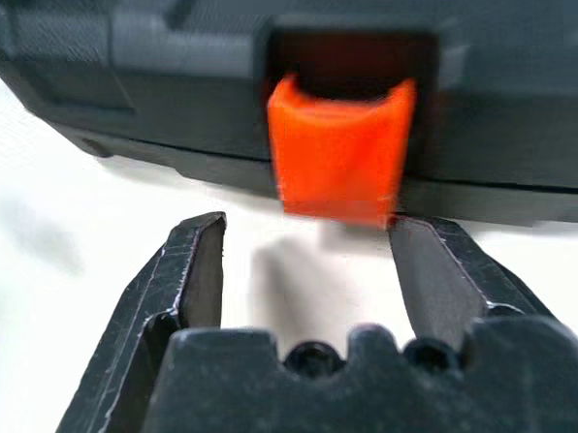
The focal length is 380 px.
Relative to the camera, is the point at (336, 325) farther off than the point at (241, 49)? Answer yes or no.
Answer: Yes.
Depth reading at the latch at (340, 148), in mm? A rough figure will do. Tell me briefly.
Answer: The camera is separated from the latch at (340, 148) by 74 mm.
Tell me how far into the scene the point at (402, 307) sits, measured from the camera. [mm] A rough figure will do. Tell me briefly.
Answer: In camera coordinates, the point at (402, 307) has a depth of 108 mm.
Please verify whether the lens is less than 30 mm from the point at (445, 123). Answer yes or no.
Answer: No.
